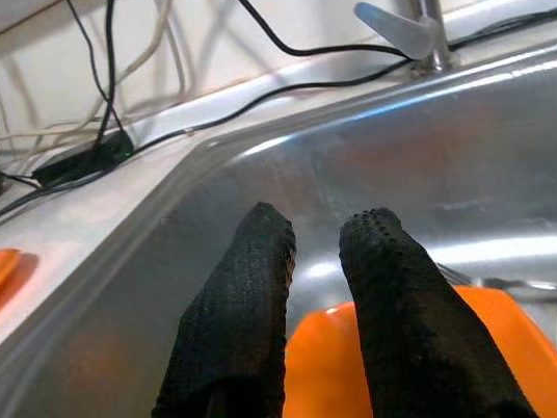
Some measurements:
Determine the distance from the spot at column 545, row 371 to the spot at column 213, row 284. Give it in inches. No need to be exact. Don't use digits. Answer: ten inches
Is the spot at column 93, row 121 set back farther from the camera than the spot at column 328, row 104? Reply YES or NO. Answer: YES
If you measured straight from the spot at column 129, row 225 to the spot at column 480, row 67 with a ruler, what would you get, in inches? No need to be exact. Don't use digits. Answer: thirteen inches
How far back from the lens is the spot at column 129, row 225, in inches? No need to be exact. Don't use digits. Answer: fourteen inches
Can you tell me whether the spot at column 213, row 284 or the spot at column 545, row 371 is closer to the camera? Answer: the spot at column 213, row 284
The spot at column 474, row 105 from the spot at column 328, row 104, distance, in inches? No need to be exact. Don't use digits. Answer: five inches
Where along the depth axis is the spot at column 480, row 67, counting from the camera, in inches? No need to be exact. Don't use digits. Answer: thirteen inches
